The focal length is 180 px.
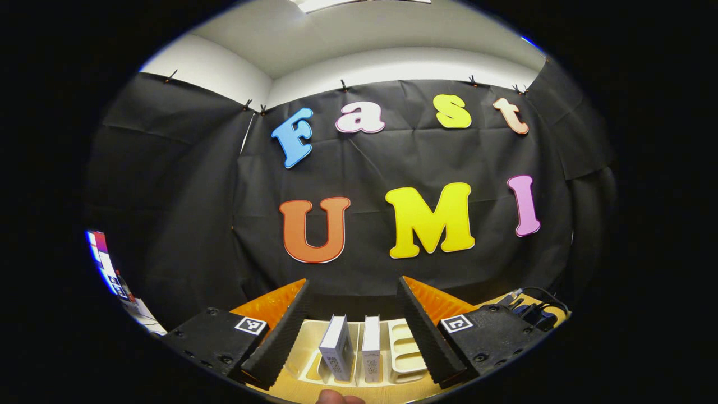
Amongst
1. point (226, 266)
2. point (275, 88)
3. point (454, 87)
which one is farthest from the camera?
point (275, 88)

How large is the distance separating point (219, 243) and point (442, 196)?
0.968 metres

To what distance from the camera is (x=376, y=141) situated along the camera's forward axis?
0.712 meters

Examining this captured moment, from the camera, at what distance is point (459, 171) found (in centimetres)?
63.6

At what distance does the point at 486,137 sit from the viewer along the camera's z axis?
628 mm

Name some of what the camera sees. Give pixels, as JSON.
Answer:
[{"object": "long bright light", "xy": [332, 0]}, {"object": "white ceiling", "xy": [392, 33]}, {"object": "white wall", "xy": [213, 73]}]

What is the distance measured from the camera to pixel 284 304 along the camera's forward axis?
100 mm

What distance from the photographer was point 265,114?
2.766ft

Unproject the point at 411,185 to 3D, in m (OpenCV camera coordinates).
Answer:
(0.205, -0.079, 0.657)

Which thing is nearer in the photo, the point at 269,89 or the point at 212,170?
the point at 212,170

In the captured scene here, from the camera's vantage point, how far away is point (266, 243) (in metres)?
0.683

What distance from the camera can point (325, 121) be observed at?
30.59 inches

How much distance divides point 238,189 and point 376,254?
708 millimetres

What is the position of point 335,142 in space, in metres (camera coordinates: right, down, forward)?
(-0.098, -0.304, 0.743)

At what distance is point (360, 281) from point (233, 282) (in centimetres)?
59.5

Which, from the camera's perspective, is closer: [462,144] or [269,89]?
[462,144]

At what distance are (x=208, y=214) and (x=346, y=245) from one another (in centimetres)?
62.7

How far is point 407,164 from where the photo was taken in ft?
2.218
